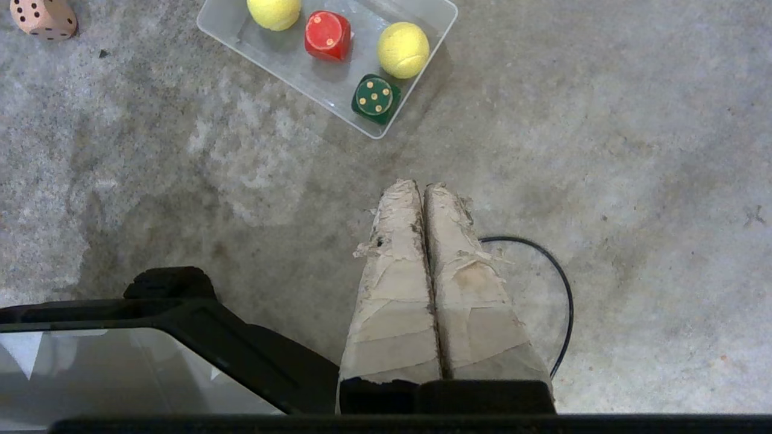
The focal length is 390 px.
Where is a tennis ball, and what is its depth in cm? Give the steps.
Location: (403, 43)
Endpoints: (377, 50), (429, 50)
Size in the image = 429 - 377 = 52 px
Real size ≈ 6.4 cm
Depth = focal length × real size / size in the image = 390 × 6.4 / 52 = 48.0 cm
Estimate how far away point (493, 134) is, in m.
0.536
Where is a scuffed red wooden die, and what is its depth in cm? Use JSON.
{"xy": [49, 28], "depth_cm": 52.4}
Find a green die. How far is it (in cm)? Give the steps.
Location: (376, 95)
Endpoints: (356, 89), (396, 109)
Size in the image = √((396 - 356)² + (109 - 89)²) = 45 px
Real size ≈ 5.7 cm
Depth = focal length × real size / size in the image = 390 × 5.7 / 45 = 49.4 cm
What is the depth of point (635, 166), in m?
0.529
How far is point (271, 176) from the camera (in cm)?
56.5
